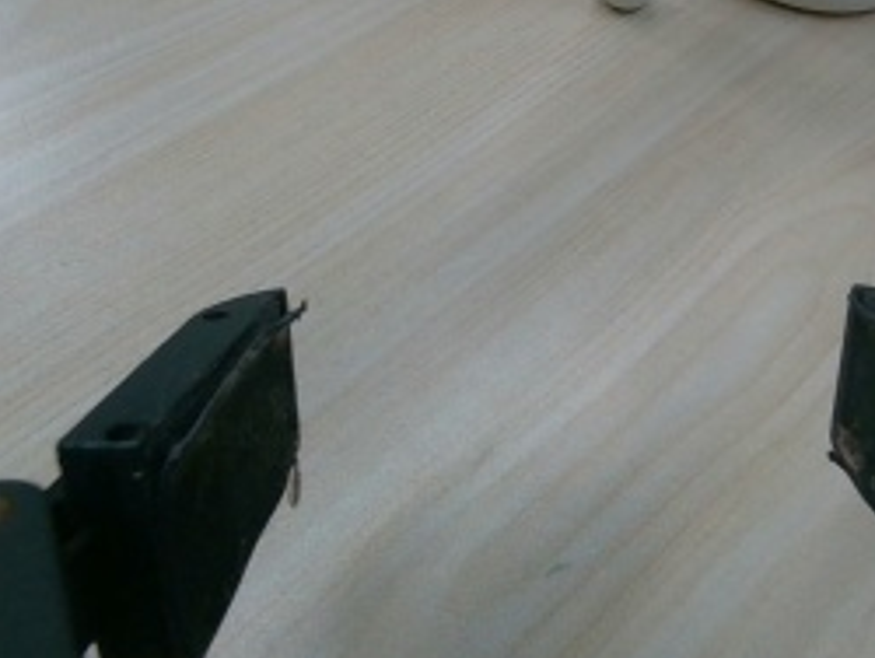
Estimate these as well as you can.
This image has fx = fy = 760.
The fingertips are 36 mm off the table.
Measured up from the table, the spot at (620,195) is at 0 mm.
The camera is 132 mm above the table.
